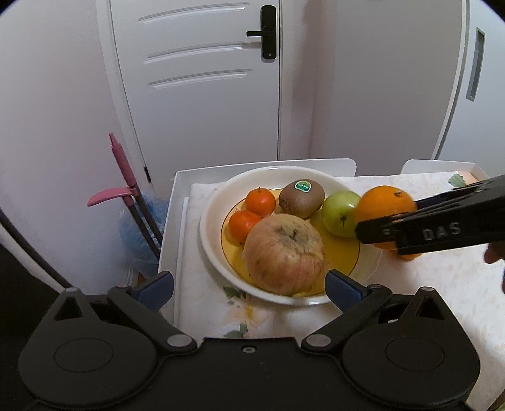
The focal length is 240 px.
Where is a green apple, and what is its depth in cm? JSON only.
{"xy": [340, 213], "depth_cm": 23.8}
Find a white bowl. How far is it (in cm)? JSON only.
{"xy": [211, 208], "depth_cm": 26.6}
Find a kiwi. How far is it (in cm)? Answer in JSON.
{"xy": [301, 197], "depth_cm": 26.5}
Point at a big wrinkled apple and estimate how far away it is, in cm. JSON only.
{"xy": [284, 253], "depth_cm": 17.4}
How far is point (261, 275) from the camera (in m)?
0.18
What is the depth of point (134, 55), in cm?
79.7
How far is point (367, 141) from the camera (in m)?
0.72
